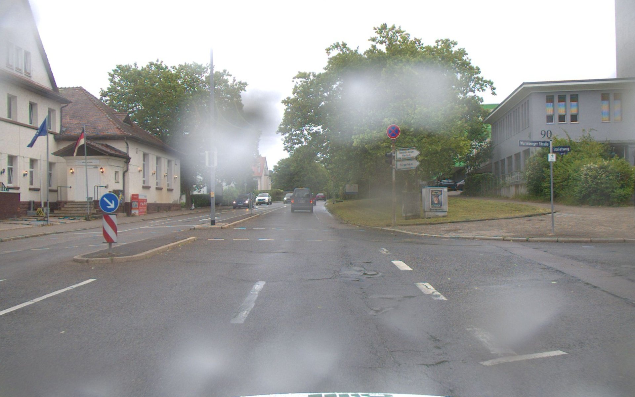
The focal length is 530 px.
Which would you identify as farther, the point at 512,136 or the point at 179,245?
the point at 512,136

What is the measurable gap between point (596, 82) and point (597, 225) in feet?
78.7

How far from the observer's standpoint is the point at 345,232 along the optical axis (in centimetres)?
2069

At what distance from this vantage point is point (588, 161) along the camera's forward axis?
30.3 meters

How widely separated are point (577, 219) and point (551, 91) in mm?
21781

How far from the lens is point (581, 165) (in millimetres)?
29821

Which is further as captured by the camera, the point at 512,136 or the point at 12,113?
the point at 512,136

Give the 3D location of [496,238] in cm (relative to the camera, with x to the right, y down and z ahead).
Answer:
(582, 136, 1783)

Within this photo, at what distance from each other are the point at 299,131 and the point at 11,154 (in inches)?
820

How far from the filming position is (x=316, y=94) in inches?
1660

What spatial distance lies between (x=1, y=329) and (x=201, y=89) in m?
48.2

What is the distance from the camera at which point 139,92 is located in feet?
166

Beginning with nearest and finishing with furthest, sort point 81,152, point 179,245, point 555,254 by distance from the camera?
point 555,254, point 179,245, point 81,152

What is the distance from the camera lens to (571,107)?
40421 millimetres

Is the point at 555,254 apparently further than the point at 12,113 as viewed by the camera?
No

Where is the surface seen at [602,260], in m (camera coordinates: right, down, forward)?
(6.24, 1.38, 11.90)

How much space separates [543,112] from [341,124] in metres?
15.4

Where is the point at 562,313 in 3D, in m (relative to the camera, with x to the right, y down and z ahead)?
(3.12, 1.46, 6.94)

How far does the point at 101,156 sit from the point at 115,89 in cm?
1793

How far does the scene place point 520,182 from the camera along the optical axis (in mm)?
39736

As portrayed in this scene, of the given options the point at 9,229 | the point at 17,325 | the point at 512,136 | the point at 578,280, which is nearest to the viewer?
the point at 17,325

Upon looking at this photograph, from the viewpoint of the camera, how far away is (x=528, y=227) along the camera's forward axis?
65.8ft

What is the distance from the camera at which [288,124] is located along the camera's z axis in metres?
46.5
